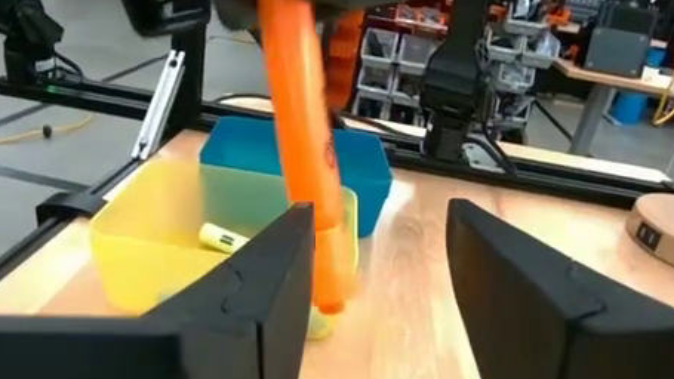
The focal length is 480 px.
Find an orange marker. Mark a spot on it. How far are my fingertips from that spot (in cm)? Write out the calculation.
Where the fingertips would meet: at (376, 217), depth ≈ 10.9 cm
Orange marker: at (297, 150), depth ≈ 14.3 cm
Ahead = object depth - fingertip depth = 14.3 - 10.9 = 3.4 cm
Right of the fingertips ≈ -2.0 cm
Down from the fingertips ≈ -1.4 cm
Distance = √(ahead² + right² + down²) = √(3.4² + (-2.0)² + (-1.4)²) = 4.2 cm
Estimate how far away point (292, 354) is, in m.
0.080
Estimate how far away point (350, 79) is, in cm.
245.9
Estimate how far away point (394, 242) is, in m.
0.476
